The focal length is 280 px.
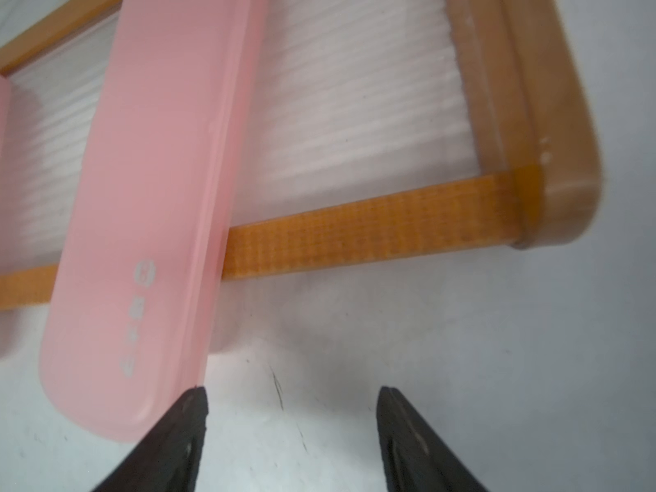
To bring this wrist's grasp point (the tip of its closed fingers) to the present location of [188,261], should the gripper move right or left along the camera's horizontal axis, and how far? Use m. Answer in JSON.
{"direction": "left", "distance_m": 0.041}

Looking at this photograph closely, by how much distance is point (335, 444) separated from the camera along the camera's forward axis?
0.11 meters

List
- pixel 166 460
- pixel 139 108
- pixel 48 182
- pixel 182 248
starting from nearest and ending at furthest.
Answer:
1. pixel 166 460
2. pixel 182 248
3. pixel 139 108
4. pixel 48 182

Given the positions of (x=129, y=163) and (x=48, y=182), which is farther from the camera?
(x=48, y=182)

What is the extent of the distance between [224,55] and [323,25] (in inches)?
1.91

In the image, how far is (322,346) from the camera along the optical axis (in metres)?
0.12

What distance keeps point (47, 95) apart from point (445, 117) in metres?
0.27

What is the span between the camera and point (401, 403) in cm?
9.0

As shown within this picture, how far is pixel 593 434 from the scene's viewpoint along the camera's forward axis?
9.4cm

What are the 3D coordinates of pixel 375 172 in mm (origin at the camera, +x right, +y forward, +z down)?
(18, 114, -27)

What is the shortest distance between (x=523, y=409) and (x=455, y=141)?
8.7 cm

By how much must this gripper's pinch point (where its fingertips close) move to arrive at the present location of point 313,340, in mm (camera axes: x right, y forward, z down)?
(5, 21, -14)

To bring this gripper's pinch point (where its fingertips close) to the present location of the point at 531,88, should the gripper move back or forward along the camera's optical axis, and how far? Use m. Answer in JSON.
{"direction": "back", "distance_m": 0.019}

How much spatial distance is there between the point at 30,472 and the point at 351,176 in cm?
24.1

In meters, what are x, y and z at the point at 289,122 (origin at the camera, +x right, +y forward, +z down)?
(-0.018, 0.125, -0.053)

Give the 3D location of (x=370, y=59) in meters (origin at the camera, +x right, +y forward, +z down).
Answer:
(0.017, 0.120, -0.073)

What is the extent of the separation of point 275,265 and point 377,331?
4.7cm

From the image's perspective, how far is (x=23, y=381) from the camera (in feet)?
0.50

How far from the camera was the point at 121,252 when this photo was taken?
109 mm

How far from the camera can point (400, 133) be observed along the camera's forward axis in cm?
11.2

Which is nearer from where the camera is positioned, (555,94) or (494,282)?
(555,94)

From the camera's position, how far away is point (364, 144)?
0.379ft

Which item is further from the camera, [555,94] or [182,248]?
[182,248]

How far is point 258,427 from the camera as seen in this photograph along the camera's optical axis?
0.381 ft

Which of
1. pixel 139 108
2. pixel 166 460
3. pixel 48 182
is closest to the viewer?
pixel 166 460

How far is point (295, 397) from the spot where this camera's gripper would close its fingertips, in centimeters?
2.2

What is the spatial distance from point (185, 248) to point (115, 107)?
0.09m
